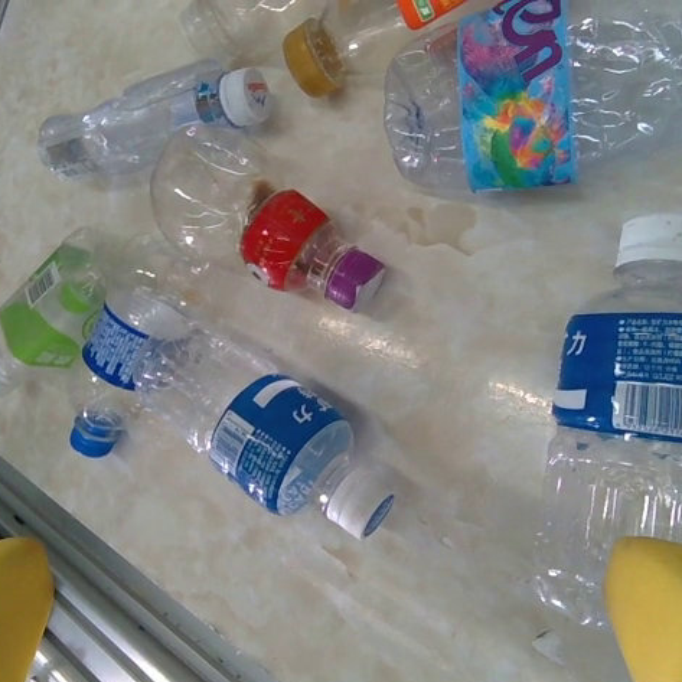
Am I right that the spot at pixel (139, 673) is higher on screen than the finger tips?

No.

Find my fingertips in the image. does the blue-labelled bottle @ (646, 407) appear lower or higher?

Higher.

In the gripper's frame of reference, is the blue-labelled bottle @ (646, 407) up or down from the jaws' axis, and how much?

Down 3.3 cm.

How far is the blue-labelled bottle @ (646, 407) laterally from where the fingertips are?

Right 11.5 cm.

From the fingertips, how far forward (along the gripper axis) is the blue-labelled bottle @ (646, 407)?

10.3 cm.

